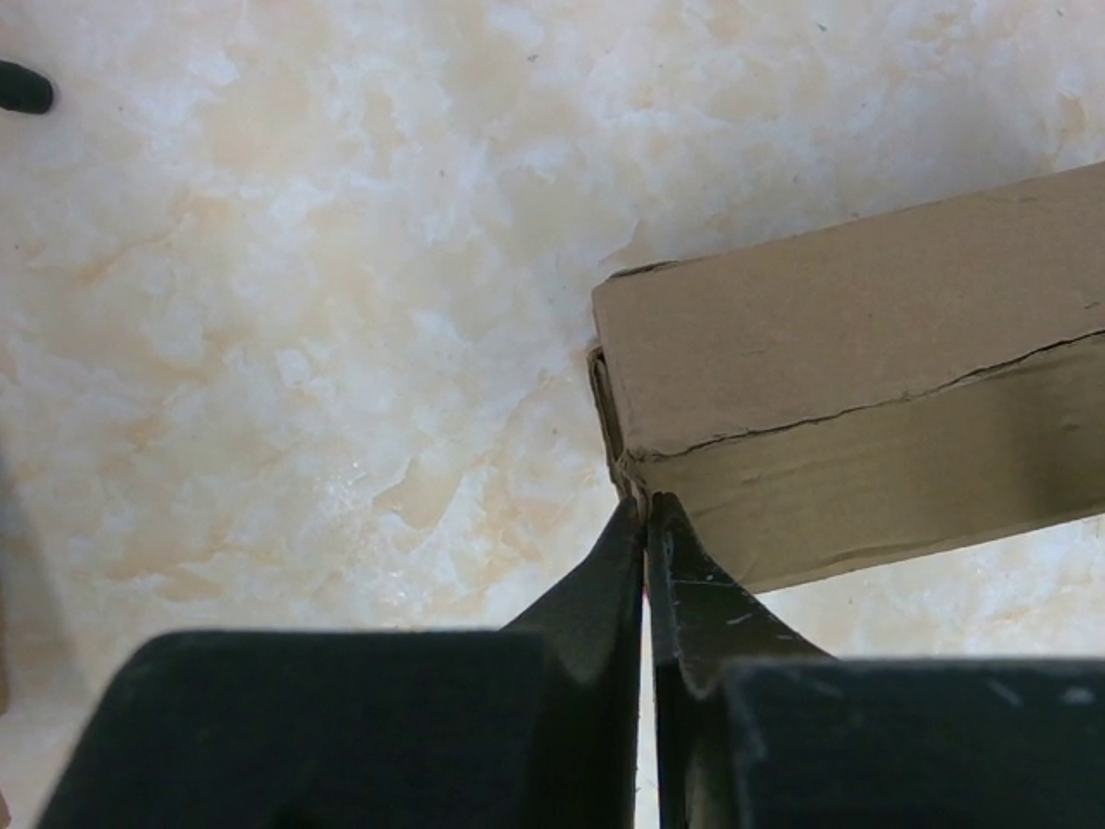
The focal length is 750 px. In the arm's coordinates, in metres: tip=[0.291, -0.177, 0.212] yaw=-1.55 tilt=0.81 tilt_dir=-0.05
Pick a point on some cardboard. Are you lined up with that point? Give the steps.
Cardboard: pixel (957, 372)
Where the gripper would land if it went straight down: (622, 432)
Offset right in the image ≈ 0.068 m
Offset up in the image ≈ 0.028 m
Image right, in the arm's axes = (cos(yaw), sin(yaw)) = (cos(-1.55), sin(-1.55)) = (0.021, -1.000)
Image up, in the arm's axes = (-sin(yaw), cos(yaw)) = (1.000, 0.021)
Move = offset right × image right + offset up × image up = 0.068 × (0.021, -1.000) + 0.028 × (1.000, 0.021) = (0.029, -0.067) m
Target = tip + move = (0.291, -0.177) + (0.029, -0.067) = (0.320, -0.244) m
Distance to move = √(0.029² + (-0.067)²) = 0.073 m
Lined up (within 0.02 m)? 0.073 ≥ 0.02, so no
